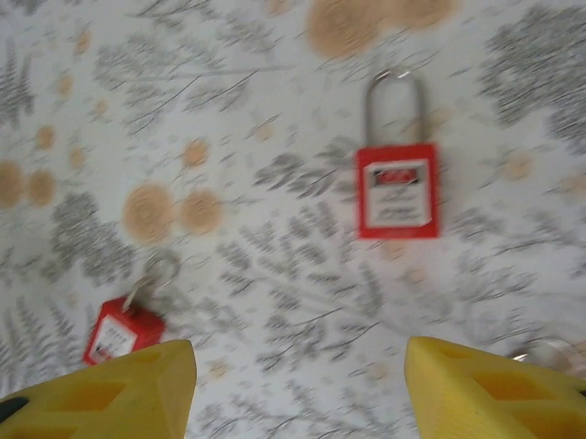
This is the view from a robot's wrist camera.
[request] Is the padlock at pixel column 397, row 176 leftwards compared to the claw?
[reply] No
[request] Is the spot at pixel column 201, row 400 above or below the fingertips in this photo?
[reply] Below
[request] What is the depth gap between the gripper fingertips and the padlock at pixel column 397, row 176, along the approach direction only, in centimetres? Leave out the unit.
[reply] 9.2
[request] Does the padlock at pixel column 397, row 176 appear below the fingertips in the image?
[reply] No
